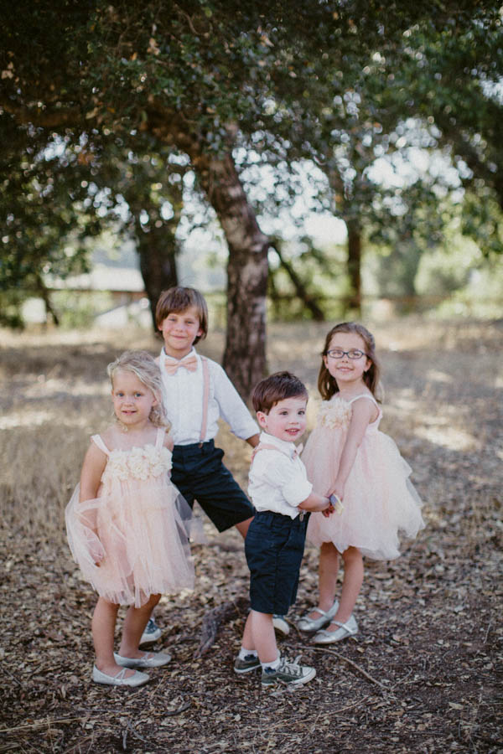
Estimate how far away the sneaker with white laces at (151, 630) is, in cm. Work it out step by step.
Endpoints: (153, 618), (140, 645)
Actual span ~ 15.9 cm
Span in the image = sqrt((153 - 140)**2 + (645 - 618)**2) = 30 px
Focal length ~ 630 px
Distance from the camera = focal length * actual span / span in the image = 630 * 15.9 / 30 = 333.9 cm
